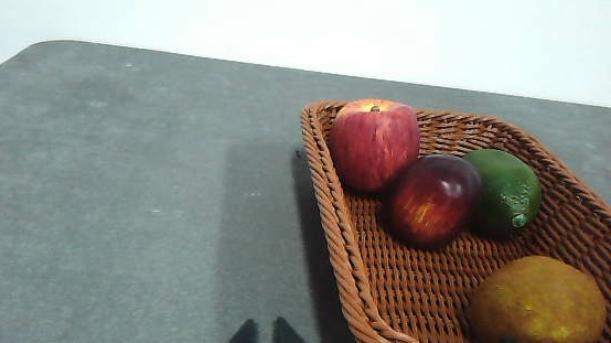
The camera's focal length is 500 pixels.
Prompt: Coming at the green fruit seen at [506, 191] from the side opposite the red apple: is that the right or left in the camera image? Format: JSON
Response: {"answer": "right"}

Prompt: Does nudging the red apple on its left side, as the camera sees it, move it farther or closer, relative to the green fruit seen at [506, 191]? Format: JSON
Response: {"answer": "closer"}

Prompt: Should a centred tool travel towards or away from the left side of the frame to grab the yellow-brown fruit? Format: JSON
Response: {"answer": "away from"}

Prompt: After exchanging the two side halves of this picture, would the right half contain the yellow-brown fruit? Format: JSON
Response: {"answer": "no"}

